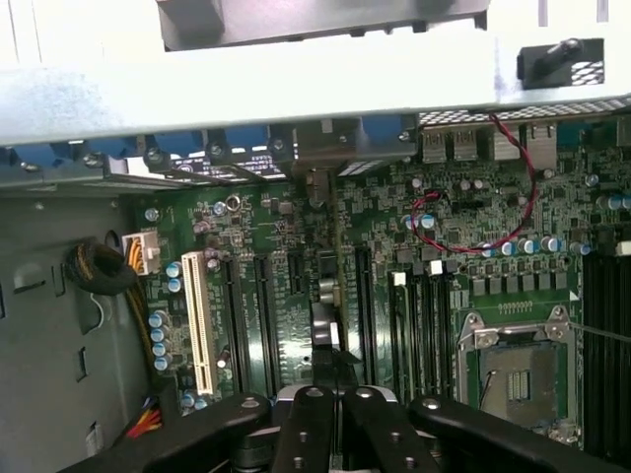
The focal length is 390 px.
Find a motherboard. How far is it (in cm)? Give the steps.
Position in the image: (476, 325)
Edges: (146, 284), (583, 284)
Size in pixels = 583 - 146 = 437 px
True size ~ 27.5 cm
Distance = focal length * true size / size in pixels = 390 * 27.5 / 437 = 24.5 cm
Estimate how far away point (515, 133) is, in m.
0.21
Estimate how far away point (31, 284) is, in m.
0.15
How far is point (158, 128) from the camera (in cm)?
8.5
